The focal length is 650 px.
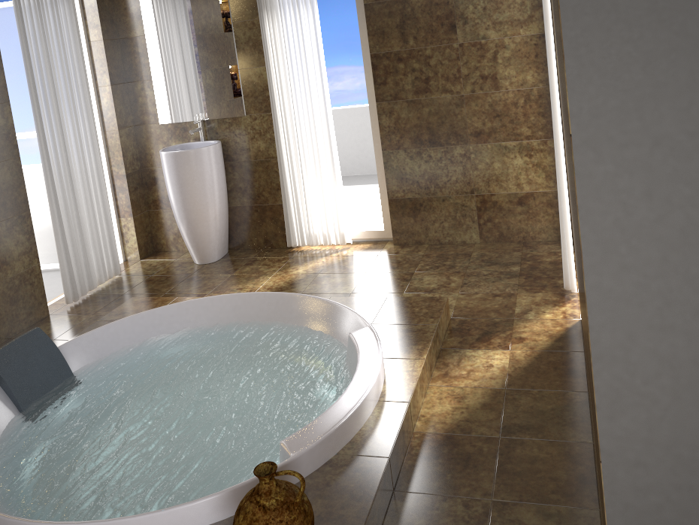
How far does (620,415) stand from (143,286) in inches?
174

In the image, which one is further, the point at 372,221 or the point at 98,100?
the point at 372,221

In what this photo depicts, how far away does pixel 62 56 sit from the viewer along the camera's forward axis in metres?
4.36

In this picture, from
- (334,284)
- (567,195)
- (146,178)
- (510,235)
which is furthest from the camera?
(146,178)

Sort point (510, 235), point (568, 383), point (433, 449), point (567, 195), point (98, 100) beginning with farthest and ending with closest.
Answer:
point (98, 100) → point (510, 235) → point (567, 195) → point (568, 383) → point (433, 449)

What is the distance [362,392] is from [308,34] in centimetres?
280

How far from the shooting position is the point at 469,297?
3.87 meters

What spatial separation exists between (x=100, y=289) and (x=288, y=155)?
5.41ft

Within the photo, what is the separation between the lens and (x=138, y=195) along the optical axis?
5336 millimetres

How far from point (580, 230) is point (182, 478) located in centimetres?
221

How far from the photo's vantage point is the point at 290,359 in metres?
3.29

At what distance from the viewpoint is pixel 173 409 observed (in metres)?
3.02

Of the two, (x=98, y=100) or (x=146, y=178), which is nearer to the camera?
(x=98, y=100)

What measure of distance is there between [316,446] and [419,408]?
61 cm

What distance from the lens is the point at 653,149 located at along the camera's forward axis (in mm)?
627

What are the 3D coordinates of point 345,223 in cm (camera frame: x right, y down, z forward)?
(-3, -30, 496)

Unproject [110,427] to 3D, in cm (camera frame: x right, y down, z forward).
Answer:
(-100, 66, 294)

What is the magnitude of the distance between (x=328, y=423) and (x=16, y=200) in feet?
9.15

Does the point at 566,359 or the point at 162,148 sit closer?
the point at 566,359

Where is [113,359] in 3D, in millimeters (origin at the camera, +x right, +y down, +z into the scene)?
(-1209, 480, 3538)

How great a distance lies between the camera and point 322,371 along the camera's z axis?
315cm

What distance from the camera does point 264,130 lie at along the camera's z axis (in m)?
4.90

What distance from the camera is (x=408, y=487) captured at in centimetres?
248
